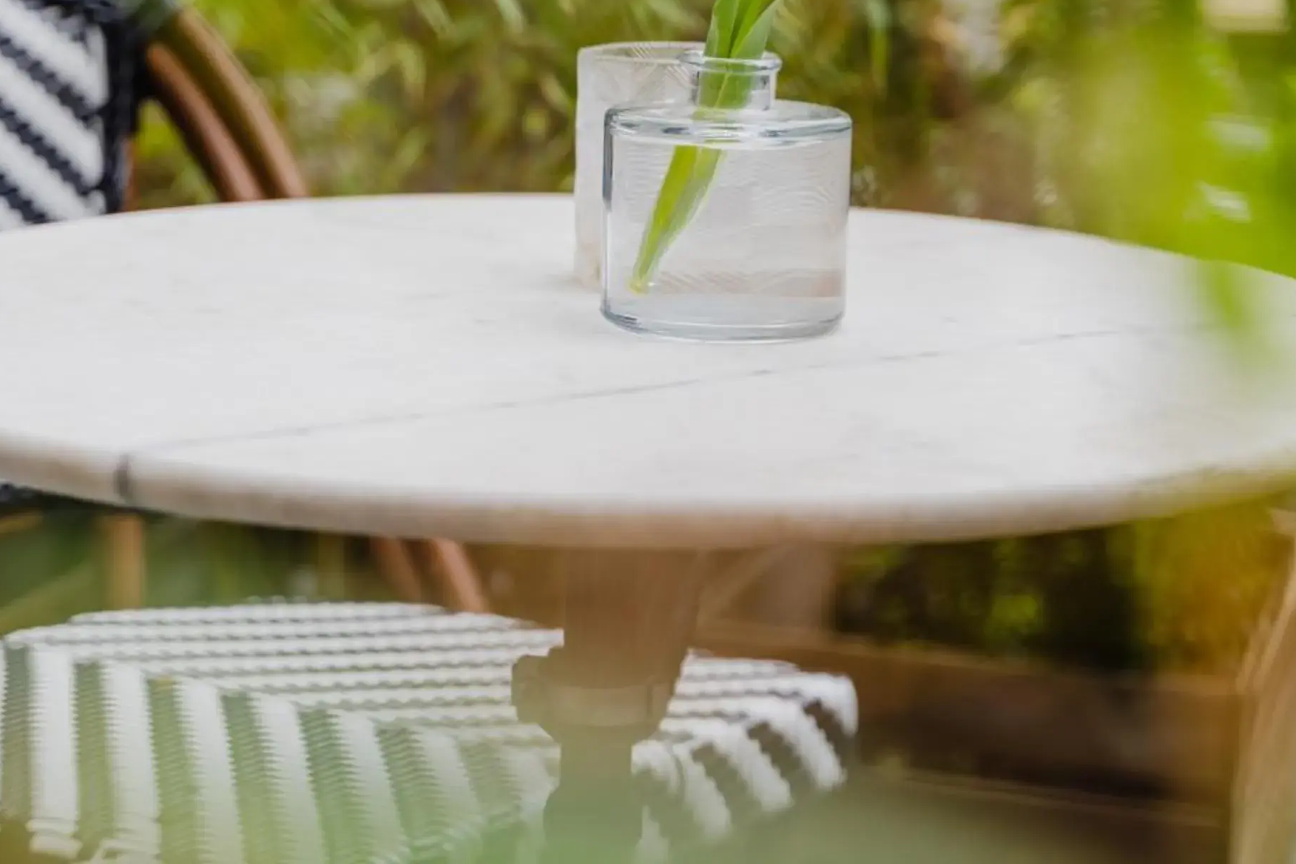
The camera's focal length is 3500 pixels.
For the white table top at pixel x=580, y=400 versus the point at x=775, y=623, the deeper object is the point at x=775, y=623.
The depth of the clear glass vase at pixel x=727, y=212 is 5.0 feet.
The Euclidean distance from the clear glass vase at pixel x=727, y=212 to the white table top at pixel x=580, y=400 measures 0.4 feet.
